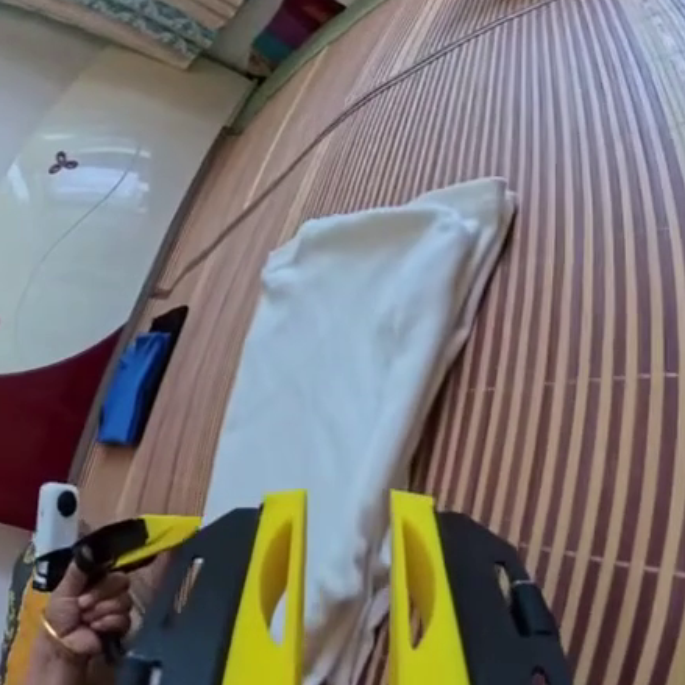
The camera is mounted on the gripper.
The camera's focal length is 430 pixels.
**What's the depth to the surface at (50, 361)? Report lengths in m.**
1.09 m, roughly.

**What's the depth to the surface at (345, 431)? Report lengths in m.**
0.26 m, roughly.

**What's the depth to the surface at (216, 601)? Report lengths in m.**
0.07 m, roughly.

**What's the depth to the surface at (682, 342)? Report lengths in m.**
0.15 m, roughly.

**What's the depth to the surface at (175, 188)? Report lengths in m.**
1.42 m, roughly.

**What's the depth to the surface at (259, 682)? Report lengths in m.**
0.05 m, roughly.

